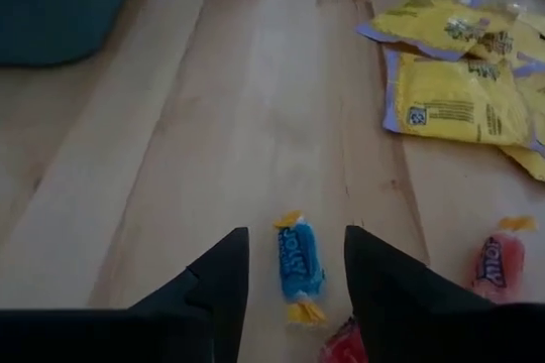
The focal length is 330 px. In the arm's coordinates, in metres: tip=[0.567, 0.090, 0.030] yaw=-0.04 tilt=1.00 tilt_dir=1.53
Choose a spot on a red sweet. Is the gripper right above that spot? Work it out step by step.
Red sweet: pixel (348, 346)
Where the gripper would land: (285, 266)
Gap right in the image ≈ 0.021 m
Gap up in the image ≈ -0.028 m
Image right, in the arm's axes = (cos(yaw), sin(yaw)) = (cos(-0.04), sin(-0.04)) = (0.999, -0.040)
Image up, in the arm's axes = (-sin(yaw), cos(yaw)) = (0.040, 0.999)
Move = gap right · image right + gap up · image up = 0.021 · (0.999, -0.040) + (-0.028) · (0.040, 0.999) = (0.020, -0.029) m
Goal = tip + move = (0.567, 0.090) + (0.020, -0.029) = (0.587, 0.061) m
Length of the move = √(0.020² + (-0.029)²) = 0.035 m
Lined up (within 0.02 m)? 0.035 ≥ 0.02, so no
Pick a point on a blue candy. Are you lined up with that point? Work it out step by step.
Blue candy: pixel (297, 264)
Where the gripper would land: (285, 266)
Gap right in the image ≈ 0.005 m
Gap up in the image ≈ 0.000 m
Image right, in the arm's axes = (cos(yaw), sin(yaw)) = (cos(-0.04), sin(-0.04)) = (0.999, -0.040)
Image up, in the arm's axes = (-sin(yaw), cos(yaw)) = (0.040, 0.999)
Move = gap right · image right + gap up · image up = 0.005 · (0.999, -0.040) + 0.000 · (0.040, 0.999) = (0.005, 0.000) m
Goal = tip + move = (0.567, 0.090) + (0.005, 0.000) = (0.572, 0.090) m
Length of the move = √(0.005² + 0.000²) = 0.005 m
Lined up (within 0.02 m)? 0.005 < 0.02, so yes
